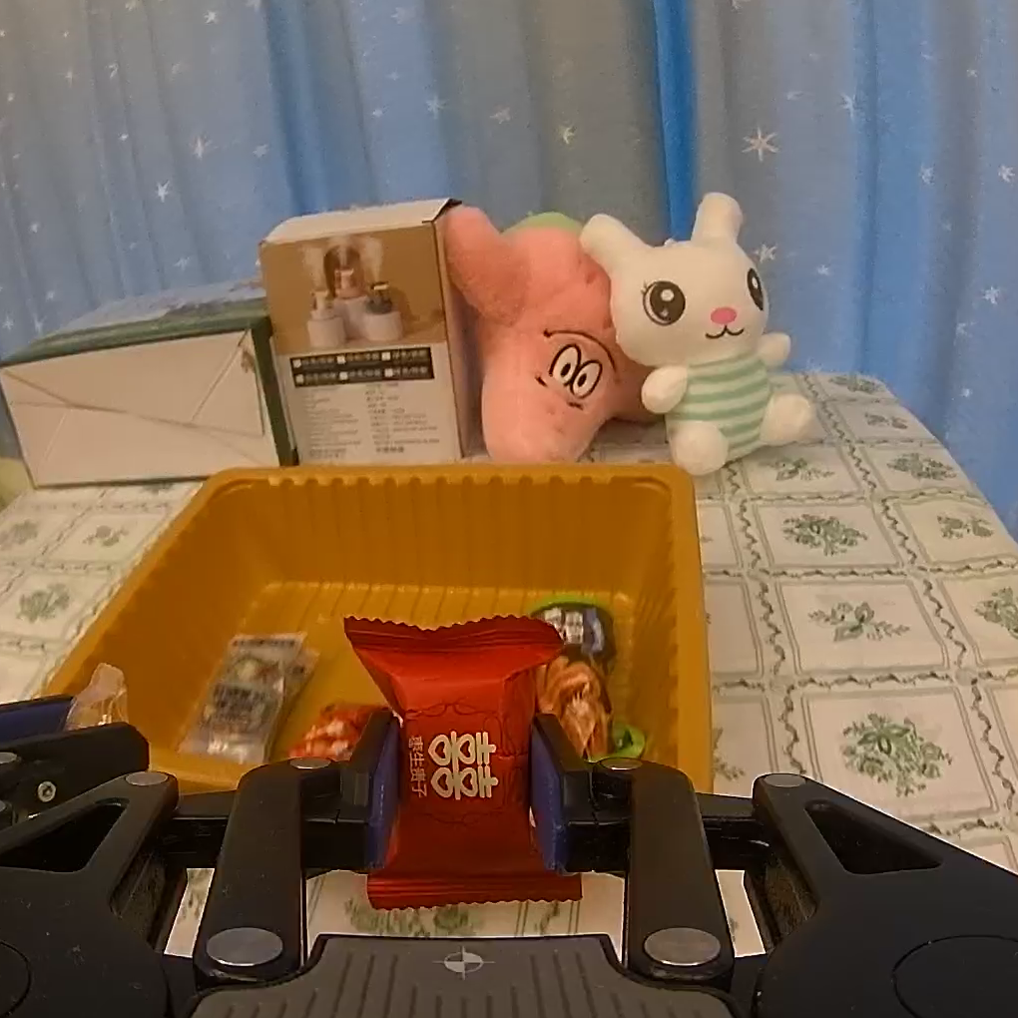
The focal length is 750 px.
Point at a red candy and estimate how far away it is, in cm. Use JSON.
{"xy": [461, 689], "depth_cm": 13.6}
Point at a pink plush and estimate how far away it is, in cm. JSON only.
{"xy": [555, 373], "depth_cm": 51.5}
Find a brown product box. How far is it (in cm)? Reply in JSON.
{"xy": [366, 319], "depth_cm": 51.7}
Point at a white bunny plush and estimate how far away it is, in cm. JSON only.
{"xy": [689, 305], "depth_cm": 45.3}
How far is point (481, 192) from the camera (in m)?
0.73
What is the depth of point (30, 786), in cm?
14.2
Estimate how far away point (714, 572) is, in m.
0.41
